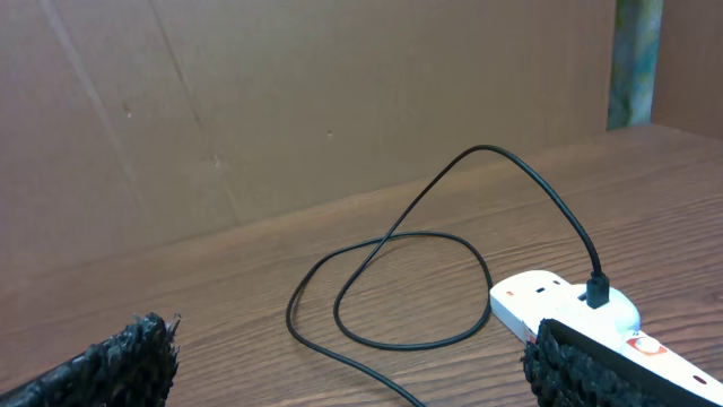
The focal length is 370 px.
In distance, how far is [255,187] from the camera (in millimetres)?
621

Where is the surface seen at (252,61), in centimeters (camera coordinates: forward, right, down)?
(54.7, -15.9, -20.9)

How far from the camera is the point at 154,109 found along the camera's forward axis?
56.0 cm

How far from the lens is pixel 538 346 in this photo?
0.094m

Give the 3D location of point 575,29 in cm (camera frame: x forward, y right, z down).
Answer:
(57.1, 34.2, -27.0)

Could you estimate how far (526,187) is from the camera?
537 mm

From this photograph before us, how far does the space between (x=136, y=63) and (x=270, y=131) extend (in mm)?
214

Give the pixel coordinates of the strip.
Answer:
[566,304]

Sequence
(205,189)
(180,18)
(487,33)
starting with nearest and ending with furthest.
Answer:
(180,18) < (487,33) < (205,189)

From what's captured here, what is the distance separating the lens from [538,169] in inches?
22.96

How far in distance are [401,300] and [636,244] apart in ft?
0.816

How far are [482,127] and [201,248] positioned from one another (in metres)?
0.509

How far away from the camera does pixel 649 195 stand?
1.478ft

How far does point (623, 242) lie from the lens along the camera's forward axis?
383 mm

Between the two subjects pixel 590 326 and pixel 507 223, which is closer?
pixel 590 326

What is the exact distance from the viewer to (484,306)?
34.5 cm

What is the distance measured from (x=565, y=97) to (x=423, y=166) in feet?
0.865

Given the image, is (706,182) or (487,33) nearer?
(706,182)
